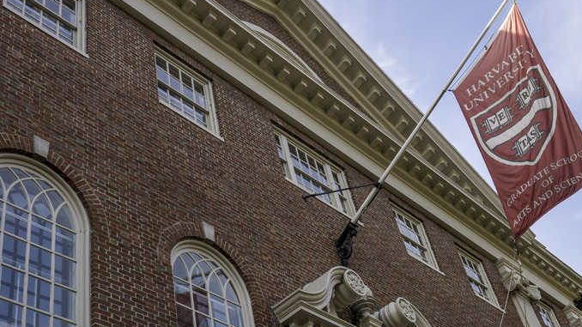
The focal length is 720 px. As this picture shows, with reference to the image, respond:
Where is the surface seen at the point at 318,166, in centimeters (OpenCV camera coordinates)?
(65, 8, 1726)

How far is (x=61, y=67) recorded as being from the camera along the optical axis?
37.8 feet

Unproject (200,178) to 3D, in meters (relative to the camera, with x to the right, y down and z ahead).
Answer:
(-1.59, 0.27, 12.56)

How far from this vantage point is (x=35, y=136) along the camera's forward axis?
10.1 meters

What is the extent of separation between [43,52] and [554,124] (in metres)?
9.58

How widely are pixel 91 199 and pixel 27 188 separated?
917 mm

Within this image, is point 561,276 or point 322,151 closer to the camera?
point 322,151

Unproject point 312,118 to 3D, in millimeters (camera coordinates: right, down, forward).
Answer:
(542, -1107, 17806)

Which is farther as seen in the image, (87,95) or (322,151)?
(322,151)

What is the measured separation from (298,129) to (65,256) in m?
8.63

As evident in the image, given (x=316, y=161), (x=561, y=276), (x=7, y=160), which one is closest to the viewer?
(x=7, y=160)

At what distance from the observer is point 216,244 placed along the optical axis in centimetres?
1181

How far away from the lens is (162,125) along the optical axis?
12652mm

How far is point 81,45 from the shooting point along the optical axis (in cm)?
1247

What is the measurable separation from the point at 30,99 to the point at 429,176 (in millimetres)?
13061

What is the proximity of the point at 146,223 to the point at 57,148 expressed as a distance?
1.70 m

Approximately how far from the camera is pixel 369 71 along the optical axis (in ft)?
70.7

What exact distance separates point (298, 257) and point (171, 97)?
3926mm

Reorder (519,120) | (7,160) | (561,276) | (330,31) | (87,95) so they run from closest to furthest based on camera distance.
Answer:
(7,160) → (87,95) → (519,120) → (330,31) → (561,276)

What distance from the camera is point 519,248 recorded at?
2454 centimetres

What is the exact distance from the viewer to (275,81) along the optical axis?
17055mm

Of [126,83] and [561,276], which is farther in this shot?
[561,276]

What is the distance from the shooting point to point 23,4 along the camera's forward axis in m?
12.1
